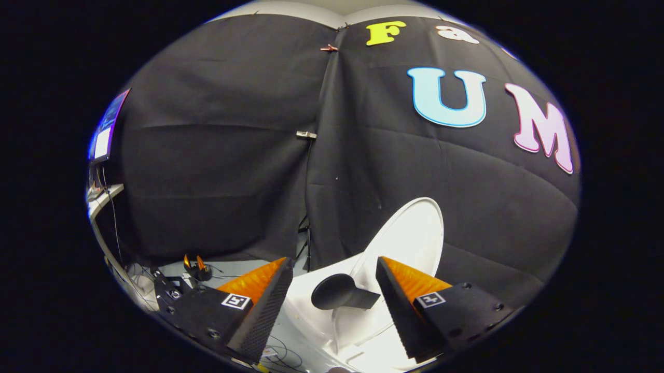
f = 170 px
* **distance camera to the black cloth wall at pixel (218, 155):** 24 in
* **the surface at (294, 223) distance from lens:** 40 in
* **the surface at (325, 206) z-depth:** 39 in
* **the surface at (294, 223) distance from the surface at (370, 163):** 24 in
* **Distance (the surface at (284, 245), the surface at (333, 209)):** 18 in
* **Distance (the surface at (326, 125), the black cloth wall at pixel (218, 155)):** 23 in
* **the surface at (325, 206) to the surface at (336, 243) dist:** 12 in
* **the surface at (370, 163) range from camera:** 30 in
